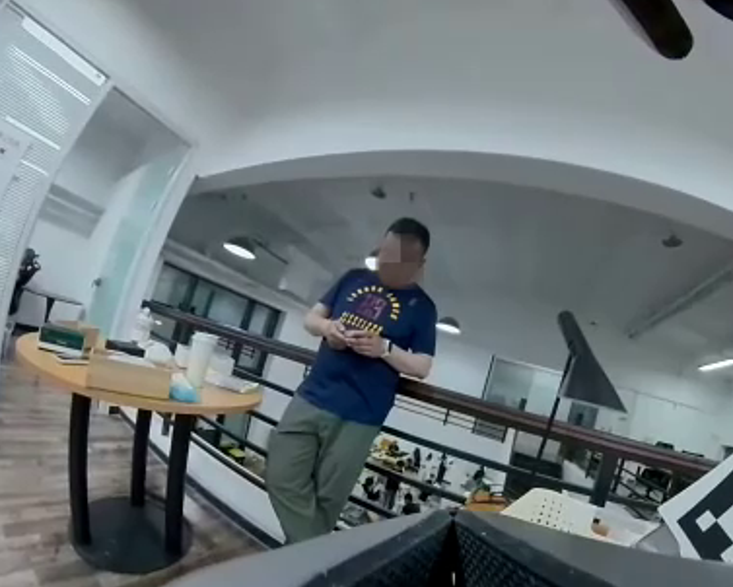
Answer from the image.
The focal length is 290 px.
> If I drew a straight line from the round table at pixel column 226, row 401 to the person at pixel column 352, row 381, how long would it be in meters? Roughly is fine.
0.4 m
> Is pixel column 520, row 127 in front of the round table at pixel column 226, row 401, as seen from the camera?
No
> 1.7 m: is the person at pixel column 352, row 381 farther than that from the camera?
No
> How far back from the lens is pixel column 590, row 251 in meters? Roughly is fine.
3.2 m
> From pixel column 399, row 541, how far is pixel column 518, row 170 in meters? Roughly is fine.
1.6 m
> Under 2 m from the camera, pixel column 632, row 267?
No
